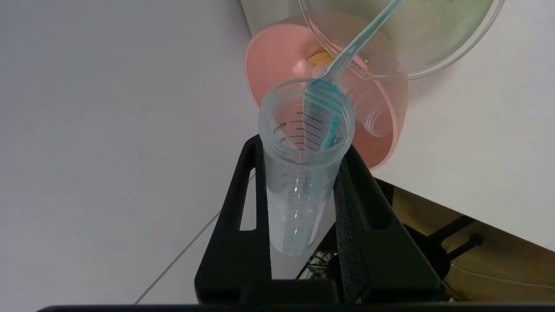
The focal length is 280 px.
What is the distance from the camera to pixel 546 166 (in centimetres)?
22.5

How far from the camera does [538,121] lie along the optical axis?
0.207 m

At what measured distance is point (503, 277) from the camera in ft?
4.616

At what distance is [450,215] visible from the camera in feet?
4.020

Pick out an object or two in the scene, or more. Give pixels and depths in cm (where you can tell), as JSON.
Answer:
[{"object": "thin blue stream", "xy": [359, 39]}, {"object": "beaker", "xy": [398, 43]}, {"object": "yellow trace", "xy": [321, 59], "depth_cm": 27.1}, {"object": "pink bowl", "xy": [278, 56], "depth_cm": 26.7}]

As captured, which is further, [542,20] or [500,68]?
[500,68]

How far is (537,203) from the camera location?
0.829ft

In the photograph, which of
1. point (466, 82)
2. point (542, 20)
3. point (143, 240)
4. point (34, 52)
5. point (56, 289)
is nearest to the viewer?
point (542, 20)

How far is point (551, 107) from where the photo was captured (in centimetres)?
19.5

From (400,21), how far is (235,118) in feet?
0.715

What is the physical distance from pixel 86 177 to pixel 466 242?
64.44 inches

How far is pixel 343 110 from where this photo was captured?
11.2cm

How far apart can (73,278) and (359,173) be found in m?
0.308

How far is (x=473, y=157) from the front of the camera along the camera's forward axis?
0.866 feet

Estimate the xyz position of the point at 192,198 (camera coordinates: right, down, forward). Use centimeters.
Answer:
(-10.5, 5.7, 35.7)

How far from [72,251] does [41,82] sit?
15.9 centimetres

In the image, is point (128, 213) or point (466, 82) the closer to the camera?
point (466, 82)

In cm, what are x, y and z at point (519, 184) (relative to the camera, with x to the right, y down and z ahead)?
(22.2, 2.8, 25.1)
